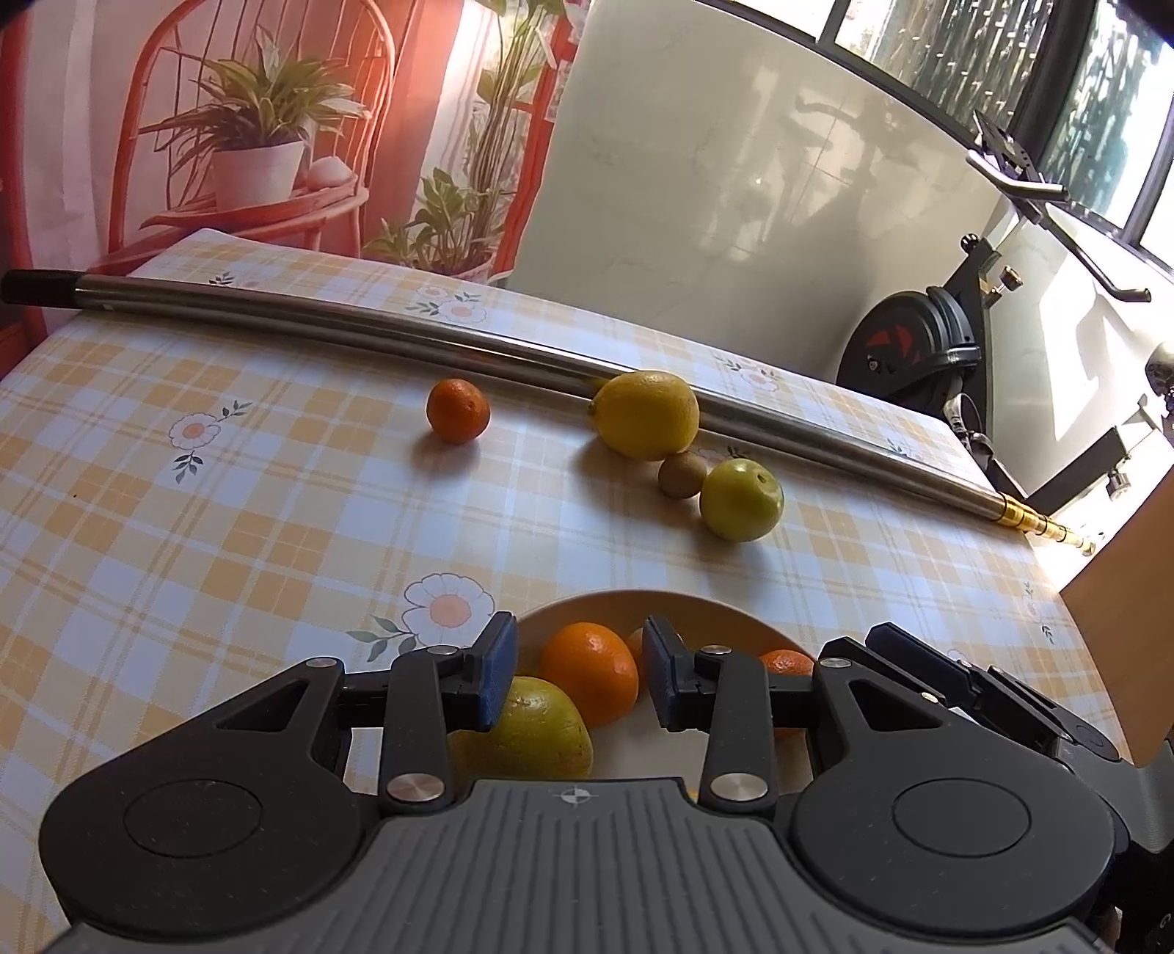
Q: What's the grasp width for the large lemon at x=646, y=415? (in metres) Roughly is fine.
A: 0.06 m
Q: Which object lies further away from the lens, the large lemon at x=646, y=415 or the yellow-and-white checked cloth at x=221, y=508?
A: the large lemon
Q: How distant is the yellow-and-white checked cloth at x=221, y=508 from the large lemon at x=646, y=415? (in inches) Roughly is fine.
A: 9 in
